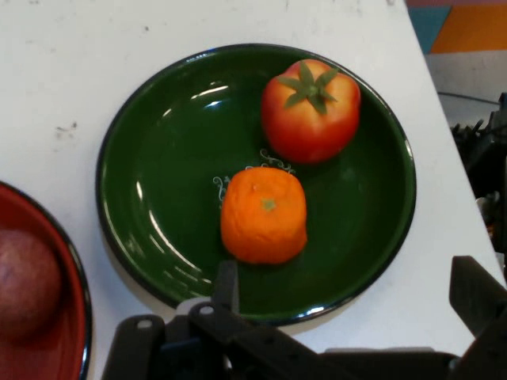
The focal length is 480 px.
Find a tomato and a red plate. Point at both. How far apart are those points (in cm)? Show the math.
Tomato: pixel (310, 103), depth ≈ 32.6 cm
Red plate: pixel (55, 354), depth ≈ 30.7 cm
Gap across the image ≈ 23.2 cm
Depth gap = 32.6 − 30.7 = 1.9 cm
Straight-line distance = √(gap across the image² + depth gap²) = √(23.2² + 1.9²) = 23.3 cm
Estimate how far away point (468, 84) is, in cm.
113.5
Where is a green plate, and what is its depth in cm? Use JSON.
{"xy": [185, 132], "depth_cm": 38.4}
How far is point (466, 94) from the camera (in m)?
1.121
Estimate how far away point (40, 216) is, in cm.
31.7
